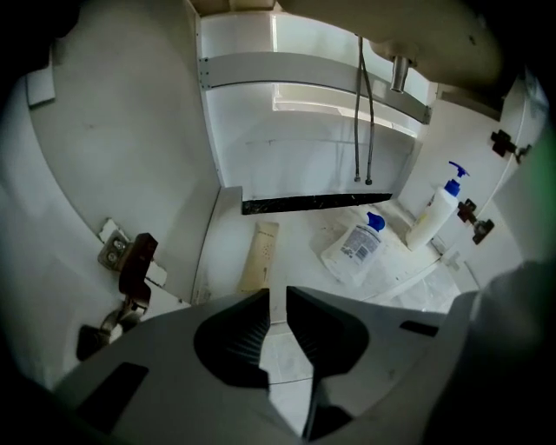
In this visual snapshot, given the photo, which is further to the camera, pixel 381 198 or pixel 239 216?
pixel 381 198

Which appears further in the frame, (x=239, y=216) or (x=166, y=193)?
(x=239, y=216)

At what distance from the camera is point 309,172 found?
0.488 metres

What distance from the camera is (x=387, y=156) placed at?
1.476ft

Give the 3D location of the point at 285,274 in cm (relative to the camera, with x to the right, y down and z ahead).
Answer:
(1.2, 8.0, 20.2)

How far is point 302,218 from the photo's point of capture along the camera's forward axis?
0.953ft

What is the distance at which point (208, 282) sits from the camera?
185 millimetres

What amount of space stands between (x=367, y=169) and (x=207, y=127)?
49.2 centimetres

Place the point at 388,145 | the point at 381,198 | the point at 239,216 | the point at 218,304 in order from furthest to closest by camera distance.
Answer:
the point at 381,198 > the point at 388,145 > the point at 239,216 > the point at 218,304

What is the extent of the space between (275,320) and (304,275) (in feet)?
0.265

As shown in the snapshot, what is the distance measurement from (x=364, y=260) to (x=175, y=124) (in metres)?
0.358

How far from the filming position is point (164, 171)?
13.3 cm

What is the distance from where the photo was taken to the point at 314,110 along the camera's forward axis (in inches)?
13.01

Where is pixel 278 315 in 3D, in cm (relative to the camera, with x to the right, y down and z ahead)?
(0.1, 12.6, 15.9)

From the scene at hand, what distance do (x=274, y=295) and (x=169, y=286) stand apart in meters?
0.140

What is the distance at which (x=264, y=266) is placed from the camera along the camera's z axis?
0.208 metres

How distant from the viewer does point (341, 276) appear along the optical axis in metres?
0.178

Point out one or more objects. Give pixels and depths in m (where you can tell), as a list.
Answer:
- pump bottle [432, 218]
- flat beige strip [259, 255]: 0.224 m
- cabinet floor [299, 222]: 0.282 m
- smaller blue-capped bottle [355, 248]: 0.184 m
- hinge [129, 261]
